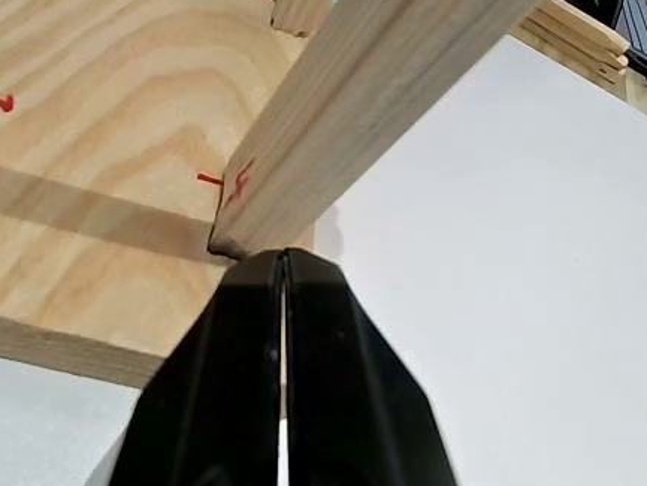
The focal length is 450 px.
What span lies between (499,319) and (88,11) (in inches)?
8.08

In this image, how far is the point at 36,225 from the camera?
0.374 ft

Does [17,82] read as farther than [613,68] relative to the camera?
No

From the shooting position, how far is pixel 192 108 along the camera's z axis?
0.533 ft

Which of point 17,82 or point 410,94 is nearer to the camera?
point 410,94

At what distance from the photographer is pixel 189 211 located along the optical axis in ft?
0.442

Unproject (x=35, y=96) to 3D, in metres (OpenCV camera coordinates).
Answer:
(-0.093, -0.047, 0.138)

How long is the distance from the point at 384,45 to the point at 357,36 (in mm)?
10

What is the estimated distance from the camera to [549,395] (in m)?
0.174

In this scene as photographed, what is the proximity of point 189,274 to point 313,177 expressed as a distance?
0.046 metres

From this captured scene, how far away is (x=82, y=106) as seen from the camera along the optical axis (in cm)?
14.3

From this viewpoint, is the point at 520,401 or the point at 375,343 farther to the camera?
the point at 520,401

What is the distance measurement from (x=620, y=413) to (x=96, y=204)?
199 mm

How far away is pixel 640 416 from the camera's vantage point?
18.4cm

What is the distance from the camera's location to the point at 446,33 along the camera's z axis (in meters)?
0.081

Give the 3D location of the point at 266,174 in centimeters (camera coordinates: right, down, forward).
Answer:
(-1.4, -1.7, 11.3)

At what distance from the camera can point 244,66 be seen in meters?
0.190

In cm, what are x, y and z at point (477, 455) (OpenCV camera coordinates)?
(4.8, 6.6, 14.8)

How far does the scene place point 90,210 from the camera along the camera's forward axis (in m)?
0.122

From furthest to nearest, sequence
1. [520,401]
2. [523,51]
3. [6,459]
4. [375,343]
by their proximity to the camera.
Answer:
[523,51], [520,401], [6,459], [375,343]

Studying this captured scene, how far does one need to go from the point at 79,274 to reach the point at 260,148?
0.189 ft

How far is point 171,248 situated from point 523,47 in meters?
0.365

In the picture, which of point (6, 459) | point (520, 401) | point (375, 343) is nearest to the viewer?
point (375, 343)
